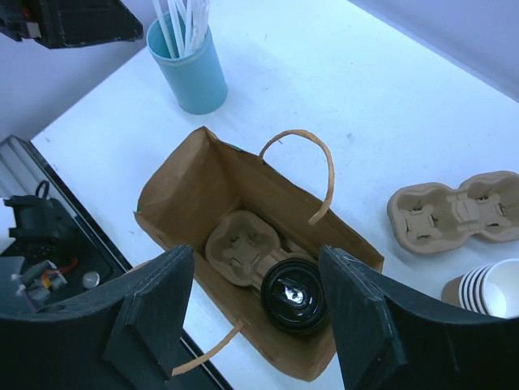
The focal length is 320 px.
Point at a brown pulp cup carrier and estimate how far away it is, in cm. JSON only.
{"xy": [435, 217], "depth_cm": 50.5}
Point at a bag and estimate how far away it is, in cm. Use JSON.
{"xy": [209, 179], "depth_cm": 38.9}
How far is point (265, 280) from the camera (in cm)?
40.4
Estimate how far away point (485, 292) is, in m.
0.36
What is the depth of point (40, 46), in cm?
59.8
